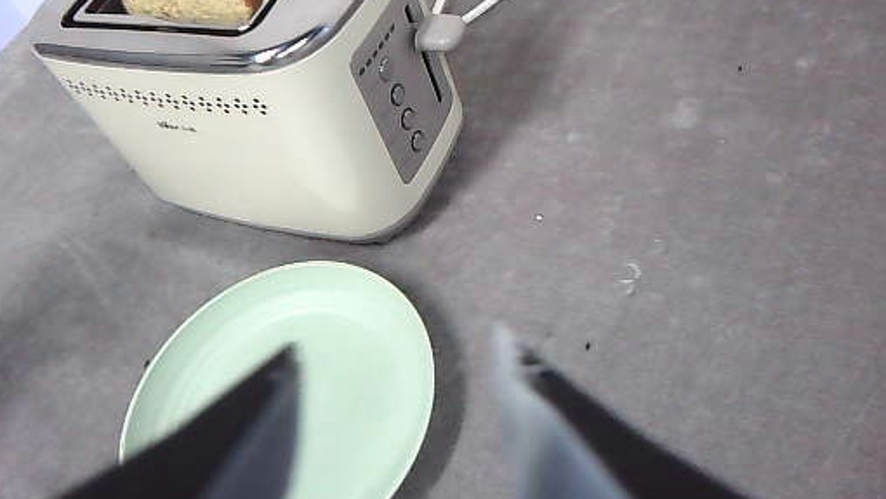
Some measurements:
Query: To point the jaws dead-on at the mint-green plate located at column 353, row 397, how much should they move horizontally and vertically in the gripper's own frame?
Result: Left: 3 cm / down: 20 cm.
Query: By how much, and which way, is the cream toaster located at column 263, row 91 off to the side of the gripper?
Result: Left: 8 cm.
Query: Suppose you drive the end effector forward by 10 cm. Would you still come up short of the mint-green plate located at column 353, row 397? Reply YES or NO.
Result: YES.
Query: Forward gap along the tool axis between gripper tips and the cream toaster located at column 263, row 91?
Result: Around 31 cm.
